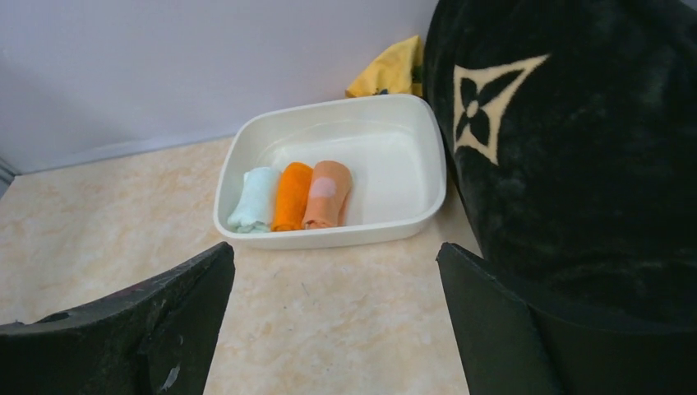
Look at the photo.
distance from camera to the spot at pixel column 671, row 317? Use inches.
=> The spot at pixel column 671, row 317 sits about 8.7 inches away.
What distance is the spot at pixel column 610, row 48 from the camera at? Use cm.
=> 28.8 centimetres.
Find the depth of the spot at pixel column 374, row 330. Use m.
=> I'd estimate 0.476 metres.
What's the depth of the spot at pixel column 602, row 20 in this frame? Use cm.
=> That's 29.9 centimetres.
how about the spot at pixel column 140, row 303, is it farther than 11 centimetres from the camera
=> No.
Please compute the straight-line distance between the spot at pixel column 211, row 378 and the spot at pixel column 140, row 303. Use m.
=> Somewhere around 0.471 metres.
